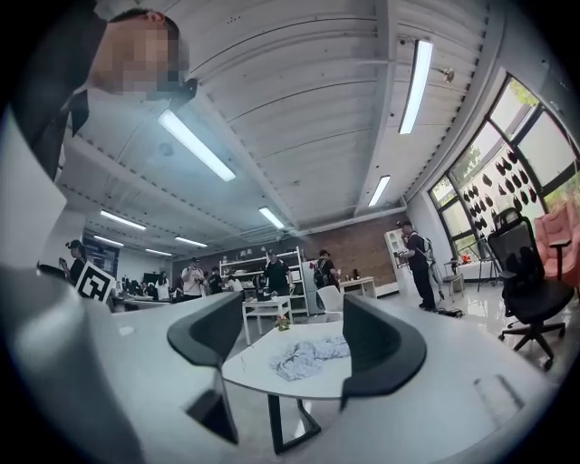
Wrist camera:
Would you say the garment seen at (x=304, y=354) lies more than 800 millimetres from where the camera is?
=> No
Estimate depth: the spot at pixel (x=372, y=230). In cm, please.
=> 411.8 centimetres, roughly.
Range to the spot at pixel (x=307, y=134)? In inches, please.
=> It's roughly 66.5 inches from the lens.
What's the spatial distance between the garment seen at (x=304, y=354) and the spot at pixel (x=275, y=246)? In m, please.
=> It comes to 4.358 metres.
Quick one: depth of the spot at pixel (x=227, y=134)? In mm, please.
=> Depth: 1339 millimetres.
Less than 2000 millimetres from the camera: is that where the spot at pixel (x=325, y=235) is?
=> No
